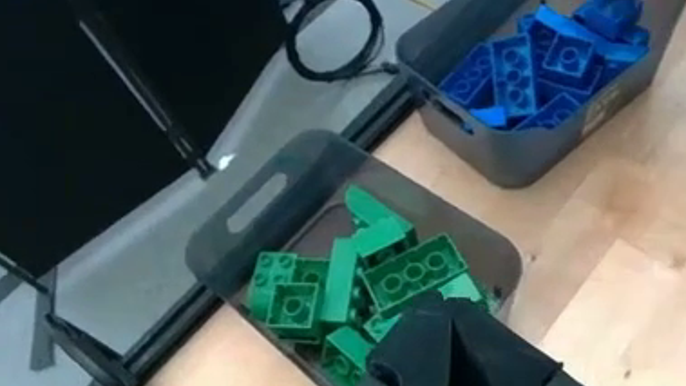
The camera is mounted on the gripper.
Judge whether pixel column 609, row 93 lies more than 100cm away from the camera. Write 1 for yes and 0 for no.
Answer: 0
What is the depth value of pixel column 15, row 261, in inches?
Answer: Maybe 61.5in.
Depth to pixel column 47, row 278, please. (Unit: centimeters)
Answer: Roughly 163.9cm.
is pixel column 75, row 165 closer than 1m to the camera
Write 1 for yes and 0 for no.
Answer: 0
